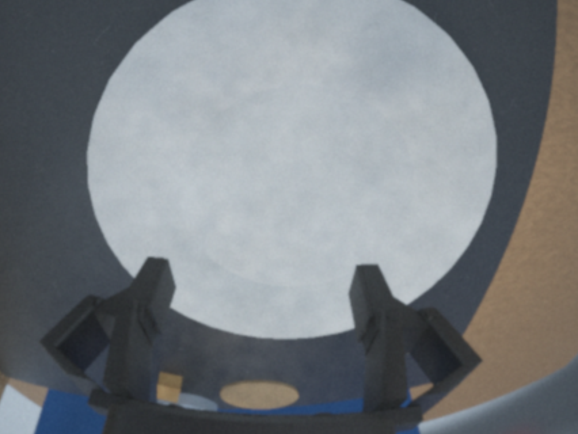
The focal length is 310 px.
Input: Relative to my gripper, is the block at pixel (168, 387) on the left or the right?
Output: Left.
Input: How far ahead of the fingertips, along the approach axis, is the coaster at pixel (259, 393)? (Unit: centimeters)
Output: About 7 cm.
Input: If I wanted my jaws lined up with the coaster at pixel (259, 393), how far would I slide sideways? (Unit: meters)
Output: Left 0.01 m.
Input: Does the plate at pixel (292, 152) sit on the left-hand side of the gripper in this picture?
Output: No.
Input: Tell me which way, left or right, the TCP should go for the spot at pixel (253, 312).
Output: Left.
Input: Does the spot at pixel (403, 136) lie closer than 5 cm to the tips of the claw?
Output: No.
